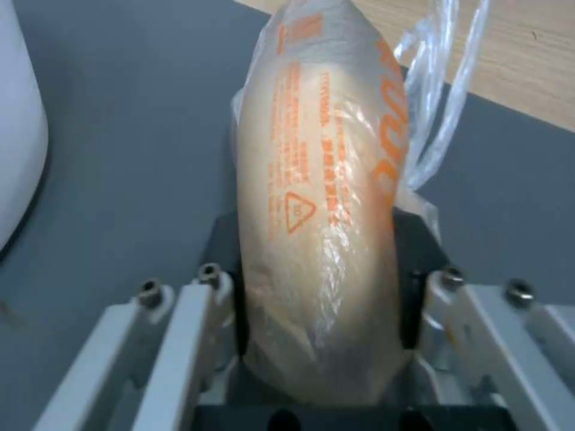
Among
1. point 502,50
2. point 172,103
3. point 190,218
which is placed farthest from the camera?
point 502,50

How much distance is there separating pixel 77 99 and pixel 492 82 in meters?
0.269

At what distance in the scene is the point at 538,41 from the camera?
25.1 cm

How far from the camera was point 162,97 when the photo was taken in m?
0.165

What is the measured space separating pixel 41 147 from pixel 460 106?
0.235 metres

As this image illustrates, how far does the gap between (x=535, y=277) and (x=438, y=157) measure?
6.1 cm

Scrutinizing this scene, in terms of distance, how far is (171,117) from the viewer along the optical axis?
0.516ft

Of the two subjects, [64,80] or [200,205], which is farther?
[64,80]

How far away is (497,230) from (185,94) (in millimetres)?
172

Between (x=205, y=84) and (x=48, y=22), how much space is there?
4.61 inches

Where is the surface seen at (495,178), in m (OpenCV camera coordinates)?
(0.111, -0.015, 0.156)

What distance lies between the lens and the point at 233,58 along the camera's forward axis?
190mm

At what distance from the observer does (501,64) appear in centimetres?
22.2

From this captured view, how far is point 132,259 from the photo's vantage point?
4.75 inches

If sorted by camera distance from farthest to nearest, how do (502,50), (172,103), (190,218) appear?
(502,50) → (172,103) → (190,218)

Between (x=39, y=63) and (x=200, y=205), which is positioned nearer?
(x=200, y=205)

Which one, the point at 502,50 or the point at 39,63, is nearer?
the point at 39,63

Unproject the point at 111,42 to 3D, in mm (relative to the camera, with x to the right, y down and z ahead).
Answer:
(-115, -85, 188)

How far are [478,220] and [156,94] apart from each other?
17.8cm

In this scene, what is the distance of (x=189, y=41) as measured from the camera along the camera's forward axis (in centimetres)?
19.6

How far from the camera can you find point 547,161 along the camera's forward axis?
0.549ft

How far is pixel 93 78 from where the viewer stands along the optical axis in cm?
16.9

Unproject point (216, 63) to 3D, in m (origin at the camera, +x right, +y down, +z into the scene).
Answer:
(-0.046, -0.073, 0.185)
